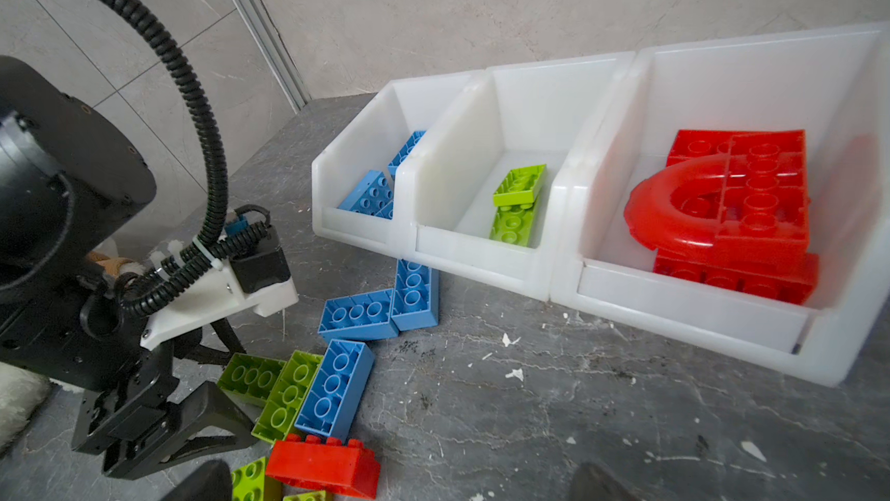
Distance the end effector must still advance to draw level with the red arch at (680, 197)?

About 0.157 m.

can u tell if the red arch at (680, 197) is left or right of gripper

Right.

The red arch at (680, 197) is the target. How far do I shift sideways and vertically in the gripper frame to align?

Right by 0.182 m / up by 0.030 m.

